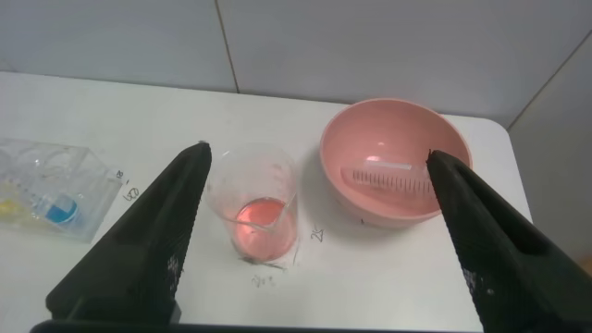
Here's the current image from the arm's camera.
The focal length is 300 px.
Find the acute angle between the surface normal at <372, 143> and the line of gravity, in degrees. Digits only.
42

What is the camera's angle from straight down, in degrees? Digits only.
34

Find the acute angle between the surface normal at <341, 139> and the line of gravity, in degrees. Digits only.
61

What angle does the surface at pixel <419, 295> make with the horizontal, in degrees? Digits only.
0

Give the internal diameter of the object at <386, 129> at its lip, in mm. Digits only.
142

